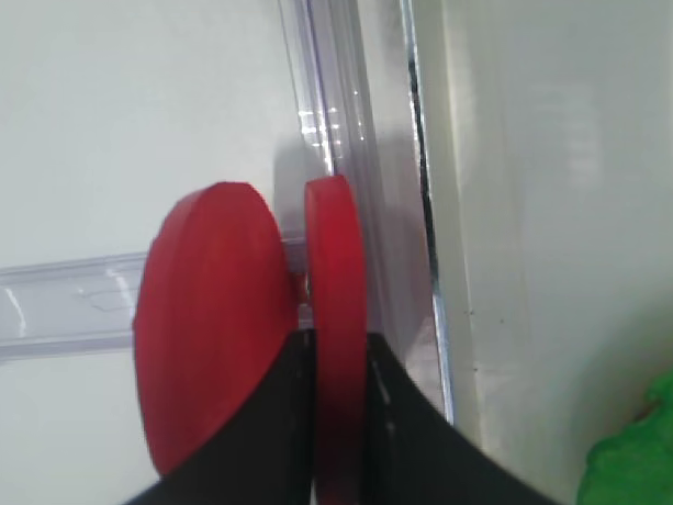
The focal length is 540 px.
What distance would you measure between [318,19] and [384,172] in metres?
0.049

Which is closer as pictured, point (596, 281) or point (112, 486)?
point (596, 281)

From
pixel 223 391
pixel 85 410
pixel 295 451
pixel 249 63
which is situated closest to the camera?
pixel 295 451

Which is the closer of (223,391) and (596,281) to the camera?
(223,391)

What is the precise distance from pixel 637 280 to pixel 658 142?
4.1 centimetres

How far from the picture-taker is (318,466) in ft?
0.325

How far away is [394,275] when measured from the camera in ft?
0.571

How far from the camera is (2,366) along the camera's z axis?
0.695 ft

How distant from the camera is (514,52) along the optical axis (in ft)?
0.490

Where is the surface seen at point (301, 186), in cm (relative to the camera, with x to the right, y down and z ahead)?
(-1.1, -2.1, 17.1)

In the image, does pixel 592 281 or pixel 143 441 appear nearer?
pixel 592 281

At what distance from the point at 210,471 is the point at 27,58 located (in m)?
0.162

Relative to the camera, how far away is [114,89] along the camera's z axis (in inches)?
6.75

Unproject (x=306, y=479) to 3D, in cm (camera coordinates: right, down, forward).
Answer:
(-0.5, 3.9, 9.4)

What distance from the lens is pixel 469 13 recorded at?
14.8cm

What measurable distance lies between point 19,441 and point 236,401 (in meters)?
0.156

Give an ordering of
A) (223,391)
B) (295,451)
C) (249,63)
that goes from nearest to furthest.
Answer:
(295,451) < (223,391) < (249,63)

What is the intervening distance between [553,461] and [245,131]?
5.92 inches

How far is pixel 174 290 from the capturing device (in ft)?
0.337

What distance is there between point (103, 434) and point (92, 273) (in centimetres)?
6.7

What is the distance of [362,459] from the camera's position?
0.099 metres

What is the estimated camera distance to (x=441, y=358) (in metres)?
0.180

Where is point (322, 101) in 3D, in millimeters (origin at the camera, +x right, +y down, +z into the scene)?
(-4, -46, 162)
